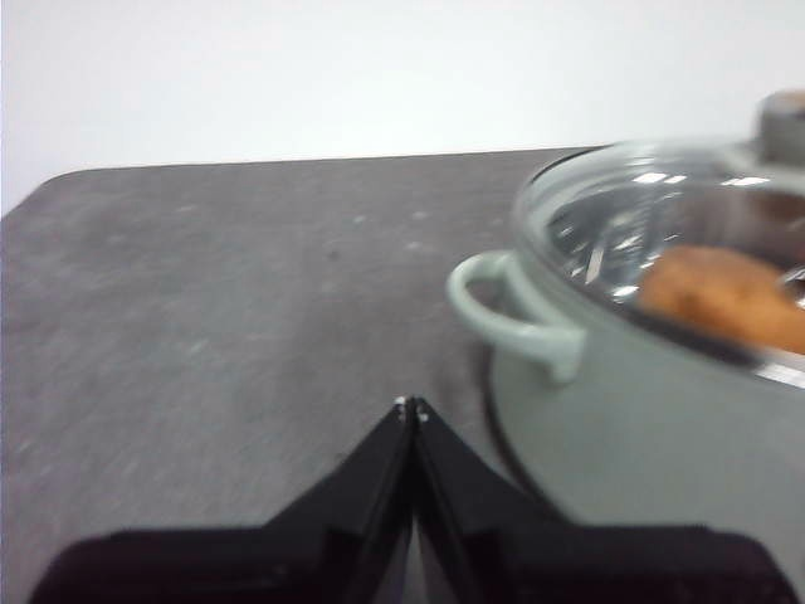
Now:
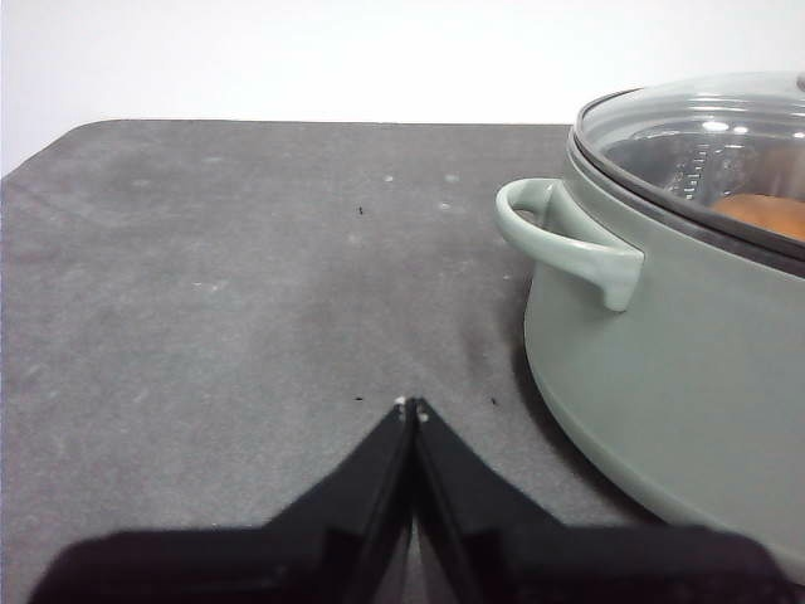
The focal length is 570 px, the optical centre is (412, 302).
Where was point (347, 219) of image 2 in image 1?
[320, 266]
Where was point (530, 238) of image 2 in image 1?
[483, 317]
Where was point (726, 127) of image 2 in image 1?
[665, 177]
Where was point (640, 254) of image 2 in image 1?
[581, 332]
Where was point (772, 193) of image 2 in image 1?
[711, 238]
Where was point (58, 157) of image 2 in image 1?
[32, 215]
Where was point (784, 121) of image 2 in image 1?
[719, 169]
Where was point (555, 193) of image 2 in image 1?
[505, 269]
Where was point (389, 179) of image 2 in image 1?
[359, 219]
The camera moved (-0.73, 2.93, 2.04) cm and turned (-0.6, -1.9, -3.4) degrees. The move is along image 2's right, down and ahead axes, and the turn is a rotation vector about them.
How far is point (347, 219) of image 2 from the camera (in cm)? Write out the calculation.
In image 1: (320, 266)
Lens distortion: small
Corrected for the turn = (320, 266) rotated by (0.6, 1.9, 3.4) degrees = (342, 255)
Shift in y = 255 - 219 = 36 px
Pixels from centre = 255 - 302 = -47 px
Depth = (focal length * move down - pixels from centre * move ahead) / shift = (570 * 2.93 - (-47) * 2.04) / 36 = (1670.1 - (-95.88)) / 36 = 1765.98 / 36 = 49.1 cm
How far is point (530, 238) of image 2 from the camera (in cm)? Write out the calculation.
In image 1: (483, 317)
Lens distortion: small
Corrected for the turn = (483, 317) rotated by (0.6, 1.9, 3.4) degrees = (501, 316)
Shift in y = 316 - 238 = 78 px
Pixels from centre = 316 - 302 = 14 px
Depth = (focal length * move down - pixels from centre * move ahead) / shift = (570 * 2.93 - 14 * 2.04) / 78 = (1670.1 - 28.56) / 78 = 1641.54 / 78 = 21.0 cm
